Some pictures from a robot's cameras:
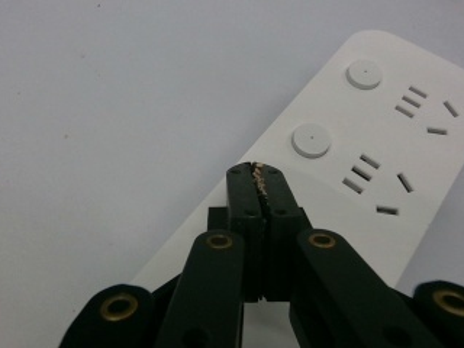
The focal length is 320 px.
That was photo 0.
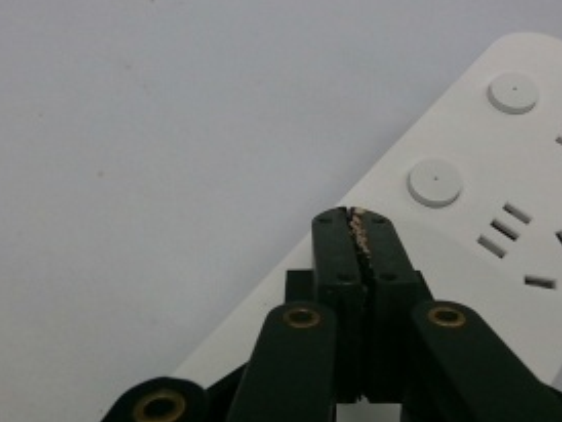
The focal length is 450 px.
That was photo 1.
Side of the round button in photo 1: right.
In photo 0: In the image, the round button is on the right.
